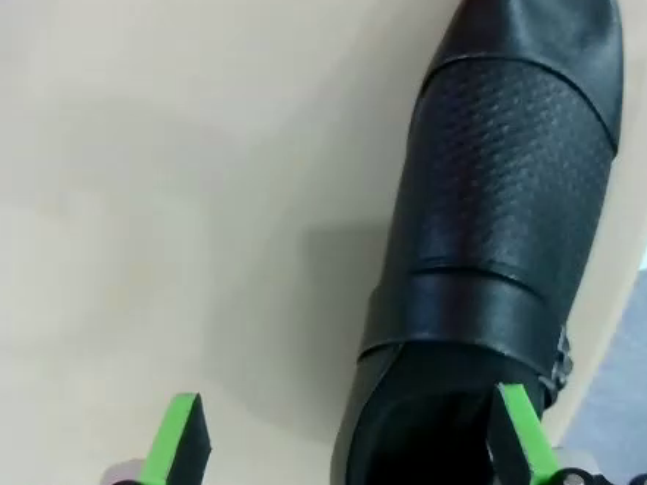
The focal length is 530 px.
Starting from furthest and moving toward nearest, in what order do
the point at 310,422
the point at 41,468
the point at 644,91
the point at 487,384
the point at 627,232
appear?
the point at 41,468
the point at 310,422
the point at 627,232
the point at 644,91
the point at 487,384

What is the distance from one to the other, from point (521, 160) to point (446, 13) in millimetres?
81

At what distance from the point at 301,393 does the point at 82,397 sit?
136 mm

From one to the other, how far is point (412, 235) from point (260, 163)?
9.0 cm

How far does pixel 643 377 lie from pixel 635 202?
1314 mm

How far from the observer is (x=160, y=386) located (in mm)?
280

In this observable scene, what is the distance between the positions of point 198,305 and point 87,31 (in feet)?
0.474

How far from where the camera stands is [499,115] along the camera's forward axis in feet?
0.550

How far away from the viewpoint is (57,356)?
28.2cm

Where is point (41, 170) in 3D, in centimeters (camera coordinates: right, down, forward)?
(-14.4, -3.7, 24.4)

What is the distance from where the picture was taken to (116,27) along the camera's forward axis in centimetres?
21.8

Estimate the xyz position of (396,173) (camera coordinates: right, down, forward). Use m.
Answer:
(0.032, -0.030, 0.230)

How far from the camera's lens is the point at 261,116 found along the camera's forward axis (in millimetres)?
227

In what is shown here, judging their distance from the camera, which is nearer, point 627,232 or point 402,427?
point 402,427

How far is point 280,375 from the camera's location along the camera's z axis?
0.270 m

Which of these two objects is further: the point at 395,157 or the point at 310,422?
the point at 310,422

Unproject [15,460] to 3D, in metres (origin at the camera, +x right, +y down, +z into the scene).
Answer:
(-0.226, 0.158, 0.321)

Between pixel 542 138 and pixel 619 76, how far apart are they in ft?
0.185

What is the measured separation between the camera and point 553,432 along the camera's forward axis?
0.268 m

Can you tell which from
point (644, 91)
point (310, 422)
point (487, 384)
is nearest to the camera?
point (487, 384)

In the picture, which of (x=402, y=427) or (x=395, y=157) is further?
(x=395, y=157)

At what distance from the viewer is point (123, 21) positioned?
0.712ft

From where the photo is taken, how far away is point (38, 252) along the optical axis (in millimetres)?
260
